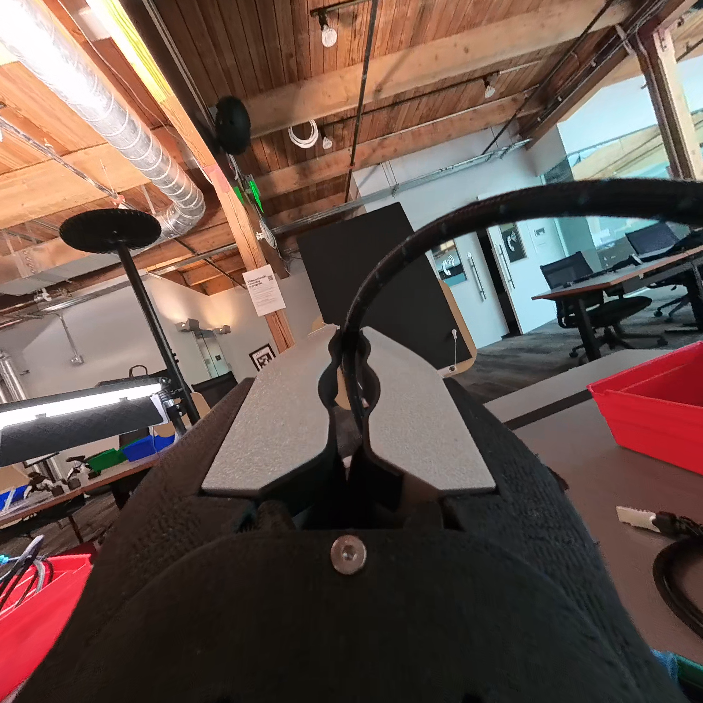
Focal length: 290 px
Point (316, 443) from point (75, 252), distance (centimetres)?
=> 404.5cm
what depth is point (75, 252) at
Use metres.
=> Around 2.905m.
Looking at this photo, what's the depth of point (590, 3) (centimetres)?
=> Somewhere near 305.4cm.
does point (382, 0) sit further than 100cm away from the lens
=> Yes
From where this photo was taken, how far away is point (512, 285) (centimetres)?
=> 487.7cm.
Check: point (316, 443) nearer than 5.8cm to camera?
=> No
